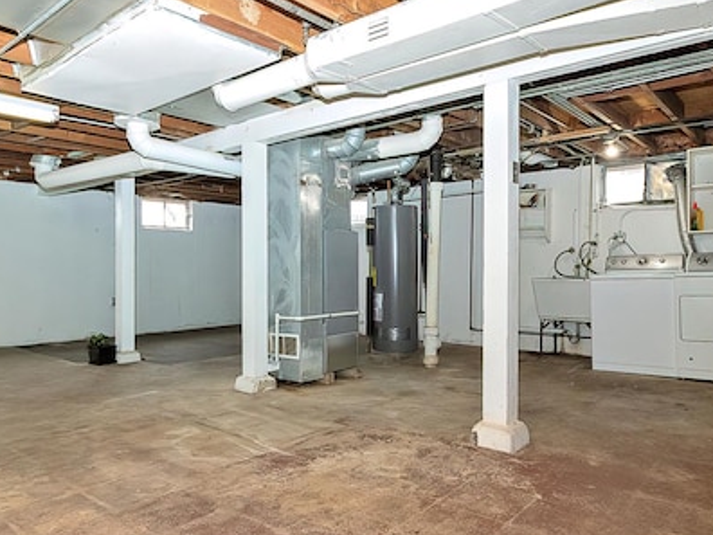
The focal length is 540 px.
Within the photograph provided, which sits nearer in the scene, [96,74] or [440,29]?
[440,29]

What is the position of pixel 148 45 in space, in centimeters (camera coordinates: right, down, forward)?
(-101, -107, 268)

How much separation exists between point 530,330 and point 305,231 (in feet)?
12.1

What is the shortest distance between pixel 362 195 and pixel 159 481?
252 inches

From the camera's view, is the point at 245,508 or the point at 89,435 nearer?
the point at 245,508

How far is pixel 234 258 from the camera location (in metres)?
10.1

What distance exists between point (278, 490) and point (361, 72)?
82.0 inches

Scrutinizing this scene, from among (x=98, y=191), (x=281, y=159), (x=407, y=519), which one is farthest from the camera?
(x=98, y=191)

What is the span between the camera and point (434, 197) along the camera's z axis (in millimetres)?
6191

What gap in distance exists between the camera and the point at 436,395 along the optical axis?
14.6 ft

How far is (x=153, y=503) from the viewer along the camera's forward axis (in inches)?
90.8

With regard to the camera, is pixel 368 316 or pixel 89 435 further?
pixel 368 316

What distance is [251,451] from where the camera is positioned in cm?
302

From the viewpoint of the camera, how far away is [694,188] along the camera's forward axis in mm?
5202

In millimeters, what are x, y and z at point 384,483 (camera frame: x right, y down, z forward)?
(131, 1041, 2546)

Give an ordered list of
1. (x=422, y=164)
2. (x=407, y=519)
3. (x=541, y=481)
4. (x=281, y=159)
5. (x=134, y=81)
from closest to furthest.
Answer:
(x=407, y=519), (x=541, y=481), (x=134, y=81), (x=281, y=159), (x=422, y=164)

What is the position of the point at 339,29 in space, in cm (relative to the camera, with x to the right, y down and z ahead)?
(-9, -111, 265)

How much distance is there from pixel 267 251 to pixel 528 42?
287cm

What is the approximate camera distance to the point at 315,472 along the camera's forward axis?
2686mm

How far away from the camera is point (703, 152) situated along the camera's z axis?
5.20 m

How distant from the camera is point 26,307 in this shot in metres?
7.60

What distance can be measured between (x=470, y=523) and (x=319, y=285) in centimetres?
296

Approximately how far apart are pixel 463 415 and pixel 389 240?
10.6ft
